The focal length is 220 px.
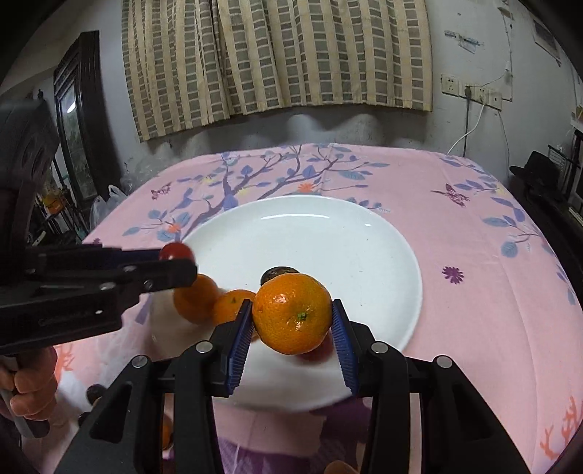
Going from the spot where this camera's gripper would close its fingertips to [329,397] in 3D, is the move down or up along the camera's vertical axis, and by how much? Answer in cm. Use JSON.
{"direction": "down", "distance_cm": 4.9}

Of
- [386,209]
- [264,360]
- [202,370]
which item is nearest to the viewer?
[202,370]

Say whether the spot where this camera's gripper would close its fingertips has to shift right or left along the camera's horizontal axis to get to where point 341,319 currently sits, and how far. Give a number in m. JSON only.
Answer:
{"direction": "right", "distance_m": 0.021}

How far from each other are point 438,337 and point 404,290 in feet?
0.175

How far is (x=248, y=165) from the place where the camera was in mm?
468

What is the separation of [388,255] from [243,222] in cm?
18.1

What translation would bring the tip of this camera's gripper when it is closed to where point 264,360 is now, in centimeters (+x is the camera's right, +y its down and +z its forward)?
(-2.3, 5.0, 2.8)

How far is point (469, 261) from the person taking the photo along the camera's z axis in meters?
0.200

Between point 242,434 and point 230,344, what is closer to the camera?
point 230,344

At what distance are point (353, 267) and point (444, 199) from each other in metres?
0.229

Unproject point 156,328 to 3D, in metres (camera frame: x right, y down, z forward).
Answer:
(-0.115, 0.068, 0.156)

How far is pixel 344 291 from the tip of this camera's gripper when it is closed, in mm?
86

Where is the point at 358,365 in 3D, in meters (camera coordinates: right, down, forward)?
(0.023, 0.041, 0.068)

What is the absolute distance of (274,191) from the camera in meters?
0.362

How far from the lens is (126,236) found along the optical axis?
1.090 ft

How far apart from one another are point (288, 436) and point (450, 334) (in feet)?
0.503

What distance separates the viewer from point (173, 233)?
32.1 cm

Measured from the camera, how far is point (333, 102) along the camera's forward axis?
27.91 inches

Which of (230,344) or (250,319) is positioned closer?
(230,344)

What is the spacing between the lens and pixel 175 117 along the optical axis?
2.797ft

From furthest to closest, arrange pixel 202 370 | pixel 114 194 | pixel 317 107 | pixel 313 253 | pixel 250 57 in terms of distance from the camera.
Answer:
pixel 114 194 > pixel 317 107 > pixel 250 57 > pixel 313 253 > pixel 202 370

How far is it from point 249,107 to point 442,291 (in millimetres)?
826

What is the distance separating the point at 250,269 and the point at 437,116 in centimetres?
97.8

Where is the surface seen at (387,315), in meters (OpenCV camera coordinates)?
(0.076, 0.054, 0.164)

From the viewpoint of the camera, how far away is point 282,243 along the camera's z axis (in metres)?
0.262

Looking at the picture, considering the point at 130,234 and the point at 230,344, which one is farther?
the point at 130,234

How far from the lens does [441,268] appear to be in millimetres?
204
